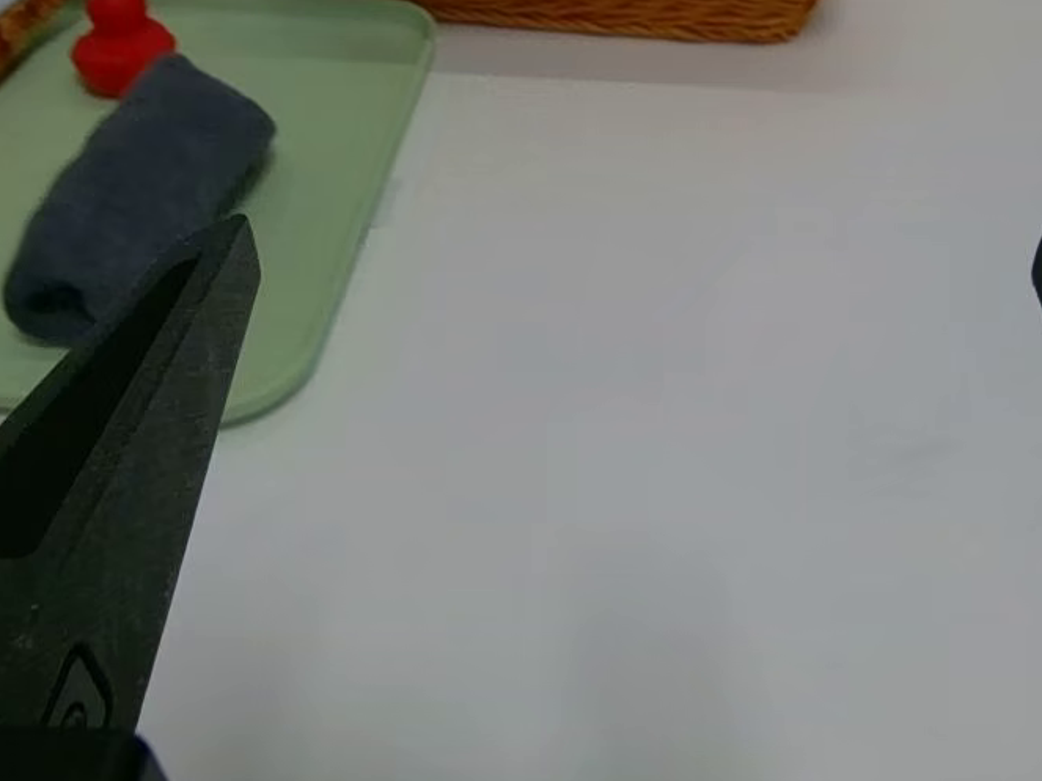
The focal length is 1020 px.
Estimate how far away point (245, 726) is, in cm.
25.4
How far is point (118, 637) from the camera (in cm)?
8.1
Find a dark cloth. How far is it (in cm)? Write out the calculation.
Location: (173, 153)
Endpoints: (25, 332), (230, 88)
Size in the image = sqrt((230 - 25)^2 + (332 - 88)^2) = 319 px
Actual size: about 11.5 cm
Distance from the camera = focal length * actual size / size in the image = 1020 * 11.5 / 319 = 36.8 cm
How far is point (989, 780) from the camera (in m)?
0.243
